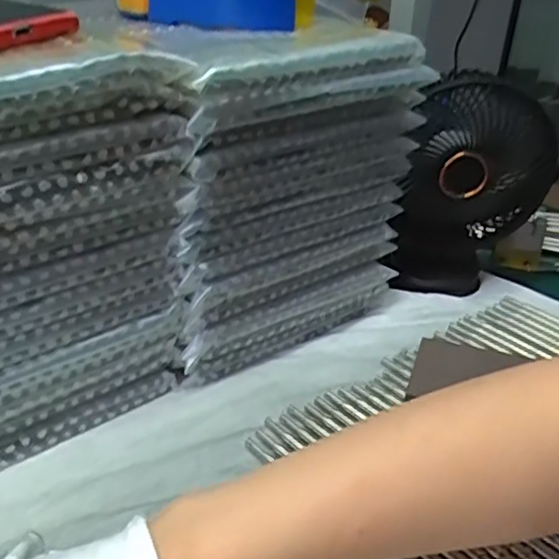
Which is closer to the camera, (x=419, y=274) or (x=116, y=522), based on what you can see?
(x=116, y=522)

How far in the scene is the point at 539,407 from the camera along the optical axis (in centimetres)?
27.1

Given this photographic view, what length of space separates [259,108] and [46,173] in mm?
125

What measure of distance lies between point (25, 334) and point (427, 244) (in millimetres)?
340

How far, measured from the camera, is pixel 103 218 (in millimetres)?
367

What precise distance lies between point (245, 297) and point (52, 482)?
0.168 meters

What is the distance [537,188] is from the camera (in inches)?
20.01

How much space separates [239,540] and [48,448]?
191 mm

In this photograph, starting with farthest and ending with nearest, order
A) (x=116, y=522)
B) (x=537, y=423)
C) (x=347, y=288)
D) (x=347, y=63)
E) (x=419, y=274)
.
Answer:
(x=419, y=274)
(x=347, y=288)
(x=347, y=63)
(x=116, y=522)
(x=537, y=423)

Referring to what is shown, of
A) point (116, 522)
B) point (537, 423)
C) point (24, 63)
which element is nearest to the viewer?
point (537, 423)

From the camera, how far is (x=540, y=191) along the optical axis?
511 mm

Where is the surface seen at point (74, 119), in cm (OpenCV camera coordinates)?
(-10.6, -8.3, 33.8)

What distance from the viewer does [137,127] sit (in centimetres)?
36.1

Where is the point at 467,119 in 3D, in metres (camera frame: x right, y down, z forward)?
(0.149, -0.126, 0.513)

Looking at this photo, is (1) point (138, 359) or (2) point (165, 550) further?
(1) point (138, 359)

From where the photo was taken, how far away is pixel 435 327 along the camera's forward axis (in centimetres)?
53.0

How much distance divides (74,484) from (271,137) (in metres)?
0.239

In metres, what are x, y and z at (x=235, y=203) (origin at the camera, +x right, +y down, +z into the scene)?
(-0.027, -0.047, 0.407)

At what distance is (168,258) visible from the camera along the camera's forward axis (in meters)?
0.407

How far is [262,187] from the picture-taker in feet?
1.362

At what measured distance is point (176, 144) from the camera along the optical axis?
37.4 centimetres

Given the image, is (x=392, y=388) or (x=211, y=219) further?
(x=392, y=388)

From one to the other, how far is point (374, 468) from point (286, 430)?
0.146 metres
